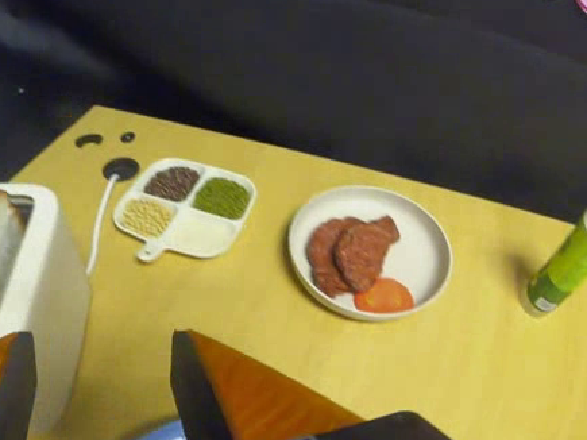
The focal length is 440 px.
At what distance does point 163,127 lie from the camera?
698 millimetres

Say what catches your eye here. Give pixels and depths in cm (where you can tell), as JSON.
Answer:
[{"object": "round white plate", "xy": [369, 253], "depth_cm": 50.5}, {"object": "cable", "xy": [95, 240]}, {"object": "green bottle", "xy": [578, 249]}, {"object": "wooden table", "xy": [485, 381]}]

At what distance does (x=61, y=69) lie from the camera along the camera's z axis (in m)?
0.69

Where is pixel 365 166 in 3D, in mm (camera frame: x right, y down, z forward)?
(119, -92, 709)

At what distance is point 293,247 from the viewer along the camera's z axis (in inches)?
20.26

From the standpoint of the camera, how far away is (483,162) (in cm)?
64.9

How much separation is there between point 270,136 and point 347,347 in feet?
1.36

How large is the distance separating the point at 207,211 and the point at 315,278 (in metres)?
0.17

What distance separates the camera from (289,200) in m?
0.59

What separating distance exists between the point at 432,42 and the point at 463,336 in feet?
1.32

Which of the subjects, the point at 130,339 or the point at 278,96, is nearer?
the point at 130,339

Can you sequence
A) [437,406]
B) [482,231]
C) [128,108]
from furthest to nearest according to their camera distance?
[128,108], [482,231], [437,406]

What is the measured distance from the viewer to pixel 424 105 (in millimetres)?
605

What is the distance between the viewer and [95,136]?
2.163ft

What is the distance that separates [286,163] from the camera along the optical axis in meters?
0.65

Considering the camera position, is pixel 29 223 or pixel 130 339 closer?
pixel 29 223

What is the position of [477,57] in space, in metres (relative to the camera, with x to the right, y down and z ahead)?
(0.272, -0.224, 0.529)

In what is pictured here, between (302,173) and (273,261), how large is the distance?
0.18 m
